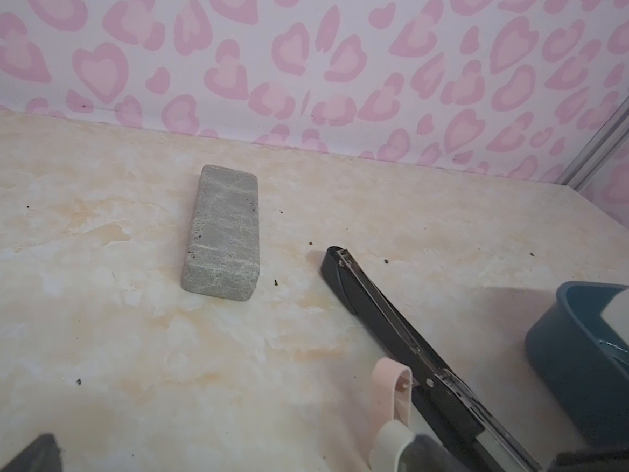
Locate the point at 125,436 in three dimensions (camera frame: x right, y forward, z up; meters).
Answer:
(-0.118, 0.205, -0.119)

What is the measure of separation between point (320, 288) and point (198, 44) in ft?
1.163

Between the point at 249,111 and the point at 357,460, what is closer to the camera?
the point at 357,460

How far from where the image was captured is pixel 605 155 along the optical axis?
2.775 feet

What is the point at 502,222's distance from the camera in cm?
62.7

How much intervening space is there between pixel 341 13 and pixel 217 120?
0.723ft

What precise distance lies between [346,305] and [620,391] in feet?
0.653

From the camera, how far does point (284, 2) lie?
1.627 ft

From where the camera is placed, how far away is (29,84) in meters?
0.427

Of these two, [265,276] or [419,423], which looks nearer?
[419,423]

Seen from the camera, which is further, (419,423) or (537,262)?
(537,262)

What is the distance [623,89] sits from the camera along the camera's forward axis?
30.94 inches

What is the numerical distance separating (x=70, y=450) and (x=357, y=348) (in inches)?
9.21

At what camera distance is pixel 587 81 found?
74.9 centimetres

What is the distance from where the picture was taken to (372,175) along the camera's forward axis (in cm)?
60.8

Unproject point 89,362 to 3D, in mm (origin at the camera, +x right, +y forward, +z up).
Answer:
(-159, 226, -85)

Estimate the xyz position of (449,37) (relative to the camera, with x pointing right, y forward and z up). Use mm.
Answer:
(191, 613, 275)

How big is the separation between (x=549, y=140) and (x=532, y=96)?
11.5 centimetres

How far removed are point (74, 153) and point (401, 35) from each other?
485 mm

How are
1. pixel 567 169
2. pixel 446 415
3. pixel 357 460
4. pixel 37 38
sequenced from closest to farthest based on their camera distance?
1. pixel 357 460
2. pixel 446 415
3. pixel 37 38
4. pixel 567 169

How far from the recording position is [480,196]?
2.218ft

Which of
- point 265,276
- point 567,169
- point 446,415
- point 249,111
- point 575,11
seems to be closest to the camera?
point 446,415

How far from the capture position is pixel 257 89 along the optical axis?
55.0cm
